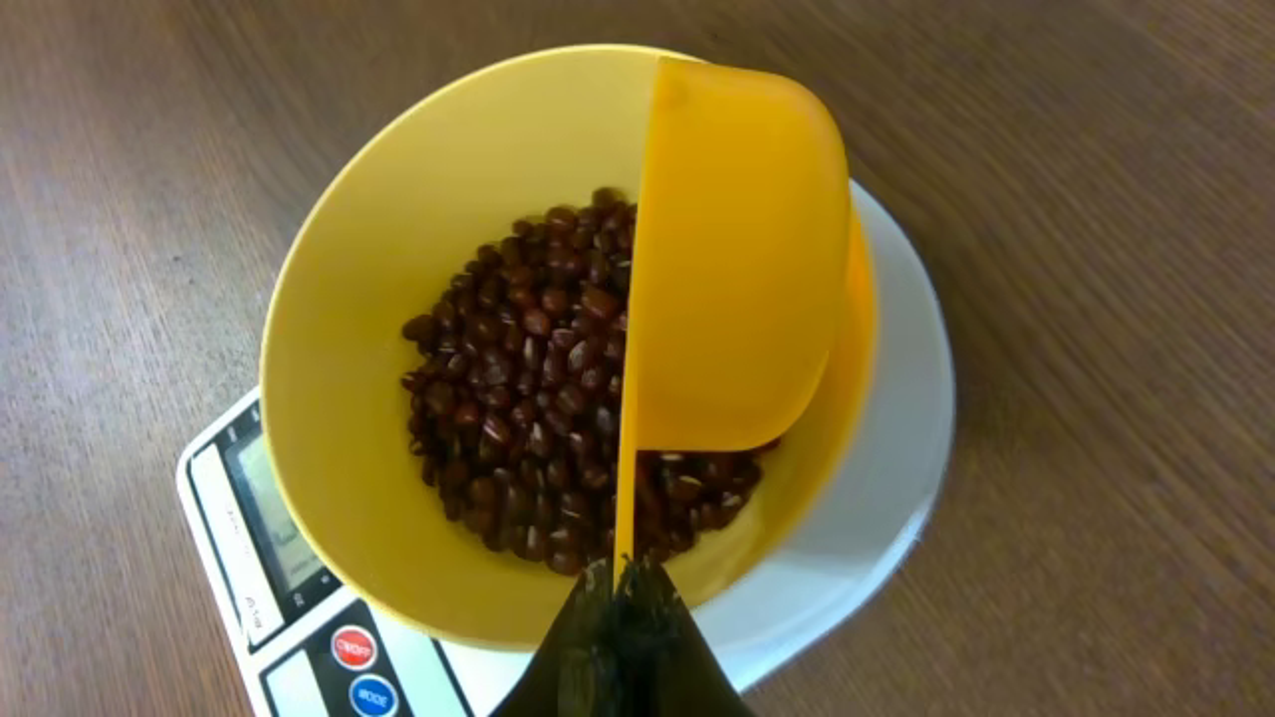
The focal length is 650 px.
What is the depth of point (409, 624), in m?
0.112
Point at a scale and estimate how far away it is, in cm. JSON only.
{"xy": [329, 658], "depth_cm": 17.7}
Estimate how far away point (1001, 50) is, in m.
0.211
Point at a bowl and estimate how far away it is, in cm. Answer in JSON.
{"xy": [524, 138], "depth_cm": 15.0}
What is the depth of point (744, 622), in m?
0.143
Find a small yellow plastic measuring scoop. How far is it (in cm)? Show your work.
Pixel: (738, 295)
Endpoints: (629, 316), (832, 335)
Apparent size = √((832 − 629)² + (335 − 316)²) = 204 px
Actual size ≈ 3.2 cm
Depth = focal length × actual size / apparent size = 650 × 3.2 / 204 = 10.2 cm
